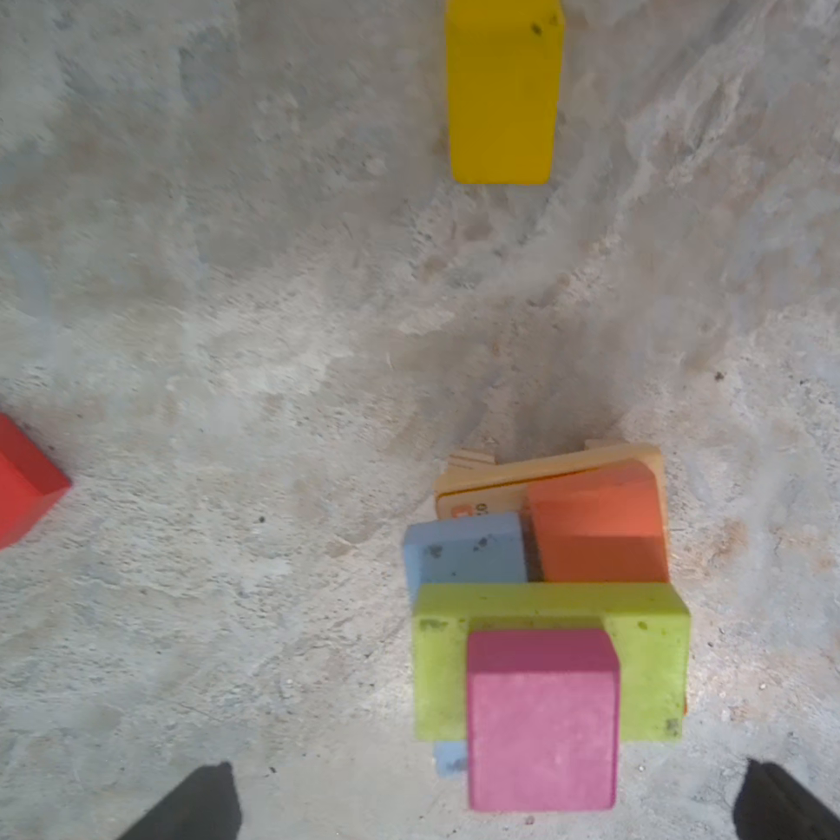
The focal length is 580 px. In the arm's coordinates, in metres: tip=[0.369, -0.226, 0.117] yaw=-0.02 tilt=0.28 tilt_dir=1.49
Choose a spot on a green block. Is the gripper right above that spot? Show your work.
Green block: at (651, 672)
Spot straight below the gripper: (479, 719)
Error right in the picture ≈ 0.038 m
Error up in the picture ≈ 0.001 m
Picture right, in the arm's axes = (cos(yaw), sin(yaw)) = (cos(-0.02), sin(-0.02)) = (1.000, -0.020)
Picture up, in the arm's axes = (-sin(yaw), cos(yaw)) = (0.020, 1.000)
Move = error right · picture right + error up · picture up = 0.038 · (1.000, -0.020) + 0.001 · (0.020, 1.000) = (0.038, 0.000) m
Target = tip + move = (0.369, -0.226) + (0.038, 0.000) = (0.407, -0.226) m
Distance to move = √(0.038² + 0.000²) = 0.038 m
Lined up (within 0.02 m)? 0.038 ≥ 0.02, so no
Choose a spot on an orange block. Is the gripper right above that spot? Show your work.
Orange block: at (599, 528)
Spot straight below the gripper: (479, 719)
Error right in the picture ≈ 0.028 m
Error up in the picture ≈ 0.028 m
Picture right, in the arm's axes = (cos(yaw), sin(yaw)) = (cos(-0.02), sin(-0.02)) = (1.000, -0.020)
Picture up, in the arm's axes = (-sin(yaw), cos(yaw)) = (0.020, 1.000)
Move = error right · picture right + error up · picture up = 0.028 · (1.000, -0.020) + 0.028 · (0.020, 1.000) = (0.029, 0.027) m
Target = tip + move = (0.369, -0.226) + (0.029, 0.027) = (0.398, -0.199) m
Distance to move = √(0.029² + 0.027²) = 0.040 m
Lined up (within 0.02 m)? 0.040 ≥ 0.02, so no
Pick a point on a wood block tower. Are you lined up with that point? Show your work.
Wood block tower: at (548, 610)
Spot straight below the gripper: (479, 719)
Error right in the picture ≈ 0.016 m
Error up in the picture ≈ 0.013 m
Picture right, in the arm's axes = (cos(yaw), sin(yaw)) = (cos(-0.02), sin(-0.02)) = (1.000, -0.020)
Picture up, in the arm's axes = (-sin(yaw), cos(yaw)) = (0.020, 1.000)
Move = error right · picture right + error up · picture up = 0.016 · (1.000, -0.020) + 0.013 · (0.020, 1.000) = (0.016, 0.013) m
Target = tip + move = (0.369, -0.226) + (0.016, 0.013) = (0.385, -0.213) m
Distance to move = √(0.016² + 0.013²) = 0.021 m
Lined up (within 0.02 m)? 0.021 ≥ 0.02, so no
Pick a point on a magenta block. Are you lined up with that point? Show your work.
Magenta block: at (540, 718)
Spot straight below the gripper: (479, 719)
Error right in the picture ≈ 0.012 m
Error up in the picture ≈ 0.000 m
Picture right, in the arm's axes = (cos(yaw), sin(yaw)) = (cos(-0.02), sin(-0.02)) = (1.000, -0.020)
Picture up, in the arm's axes = (-sin(yaw), cos(yaw)) = (0.020, 1.000)
Move = error right · picture right + error up · picture up = 0.012 · (1.000, -0.020) + 0.000 · (0.020, 1.000) = (0.012, 0.000) m
Target = tip + move = (0.369, -0.226) + (0.012, 0.000) = (0.381, -0.226) m
Distance to move = √(0.012² + 0.000²) = 0.012 m
Lined up (within 0.02 m)? 0.012 < 0.02, so yes
